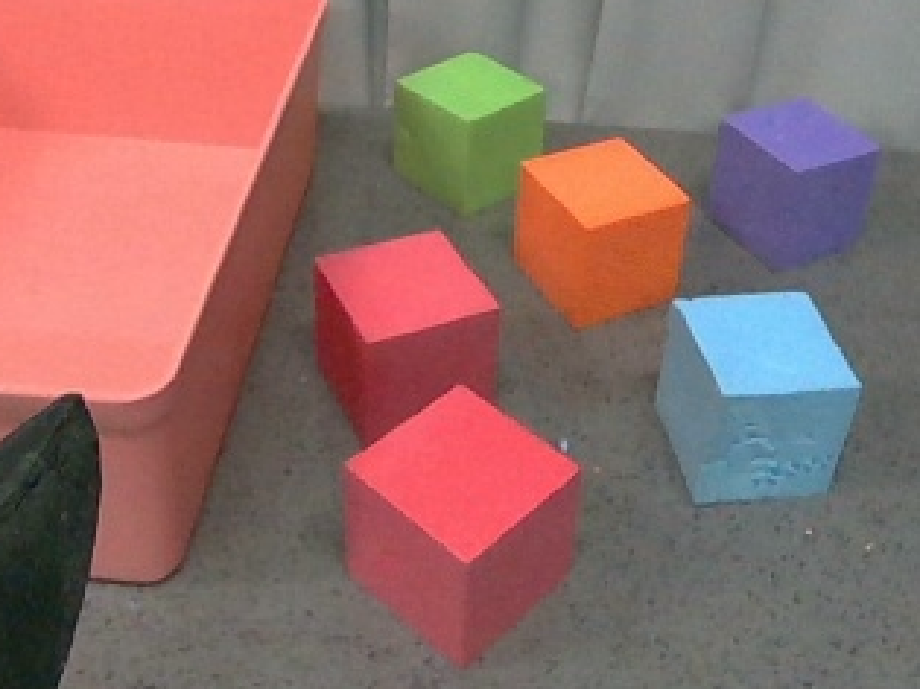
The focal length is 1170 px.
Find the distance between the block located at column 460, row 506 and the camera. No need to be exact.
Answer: That's 0.39 m.
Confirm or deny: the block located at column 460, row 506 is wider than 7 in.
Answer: no
